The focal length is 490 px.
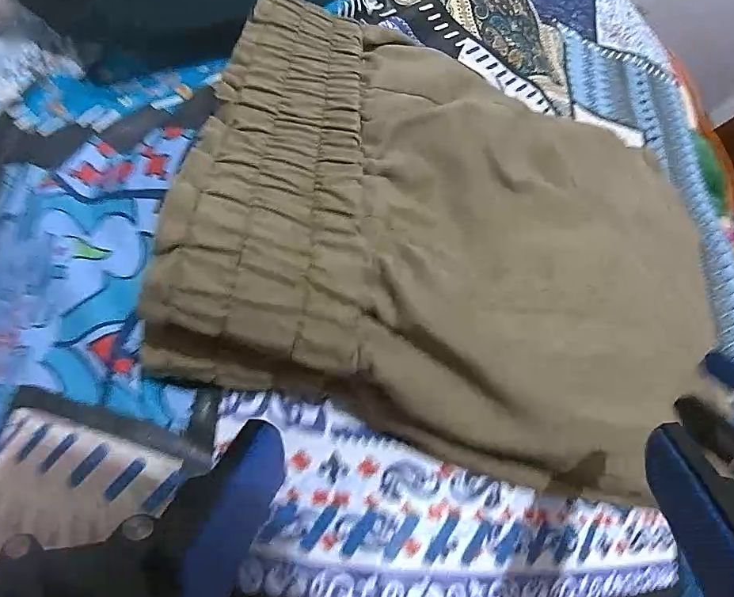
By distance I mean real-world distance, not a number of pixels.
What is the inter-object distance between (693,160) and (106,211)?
1.836 ft

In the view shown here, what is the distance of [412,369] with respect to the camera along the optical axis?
0.118 meters

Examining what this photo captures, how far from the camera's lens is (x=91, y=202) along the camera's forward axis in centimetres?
16.2

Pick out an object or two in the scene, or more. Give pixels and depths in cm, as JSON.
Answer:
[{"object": "folded khaki pants", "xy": [433, 230], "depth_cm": 14.2}]

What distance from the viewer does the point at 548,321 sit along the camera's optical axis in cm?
14.2

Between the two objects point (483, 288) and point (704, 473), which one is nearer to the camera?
point (704, 473)

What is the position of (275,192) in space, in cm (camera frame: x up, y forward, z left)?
(2.8, 12.5, 2.5)

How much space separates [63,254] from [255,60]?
0.304 feet

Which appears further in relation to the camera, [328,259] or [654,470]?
[328,259]

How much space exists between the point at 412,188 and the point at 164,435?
0.328 ft

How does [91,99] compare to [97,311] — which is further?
[91,99]

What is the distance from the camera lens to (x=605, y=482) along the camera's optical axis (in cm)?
12.8

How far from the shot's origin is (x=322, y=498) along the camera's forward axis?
10.9 centimetres

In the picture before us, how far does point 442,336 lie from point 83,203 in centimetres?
14.2

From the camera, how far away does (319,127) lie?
0.146m

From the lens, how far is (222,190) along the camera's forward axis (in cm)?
11.9

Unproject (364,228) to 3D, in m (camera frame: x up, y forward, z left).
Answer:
(0.019, 0.129, 0.001)

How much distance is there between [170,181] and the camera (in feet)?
0.523
